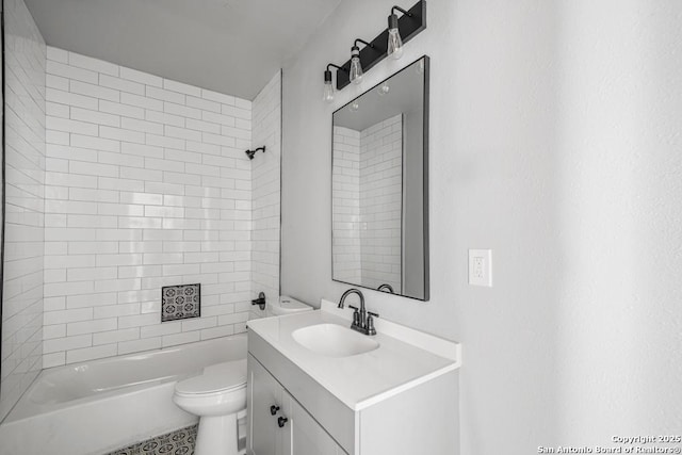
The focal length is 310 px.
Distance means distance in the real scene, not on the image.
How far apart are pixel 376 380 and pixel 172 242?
7.53ft

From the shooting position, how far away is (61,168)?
221 cm

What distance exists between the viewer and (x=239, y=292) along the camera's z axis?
2.92 m

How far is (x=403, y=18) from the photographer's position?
1.31 m

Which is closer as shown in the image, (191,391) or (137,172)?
(191,391)

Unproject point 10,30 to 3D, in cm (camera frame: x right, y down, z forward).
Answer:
(-171, -102, 159)

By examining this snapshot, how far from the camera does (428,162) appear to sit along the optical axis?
47.8 inches

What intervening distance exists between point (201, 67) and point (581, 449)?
9.86 ft

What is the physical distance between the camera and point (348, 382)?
0.93m

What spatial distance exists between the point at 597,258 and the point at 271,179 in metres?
2.25

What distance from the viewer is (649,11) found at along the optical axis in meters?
0.71

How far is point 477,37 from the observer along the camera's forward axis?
106 centimetres

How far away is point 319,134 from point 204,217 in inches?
57.2

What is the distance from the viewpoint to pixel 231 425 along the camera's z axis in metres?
1.77

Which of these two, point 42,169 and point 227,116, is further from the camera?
point 227,116

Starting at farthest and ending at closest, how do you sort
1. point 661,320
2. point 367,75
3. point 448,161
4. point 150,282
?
point 150,282, point 367,75, point 448,161, point 661,320

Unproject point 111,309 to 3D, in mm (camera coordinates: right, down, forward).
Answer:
(-1770, 632, 2375)

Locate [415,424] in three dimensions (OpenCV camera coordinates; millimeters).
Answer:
(227, 605, 945)

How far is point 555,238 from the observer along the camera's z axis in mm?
850

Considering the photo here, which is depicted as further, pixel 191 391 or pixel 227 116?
pixel 227 116

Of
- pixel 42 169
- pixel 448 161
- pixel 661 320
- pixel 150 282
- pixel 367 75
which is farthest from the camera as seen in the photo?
pixel 150 282

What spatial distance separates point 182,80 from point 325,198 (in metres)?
1.82

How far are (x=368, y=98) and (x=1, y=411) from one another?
2.41 meters
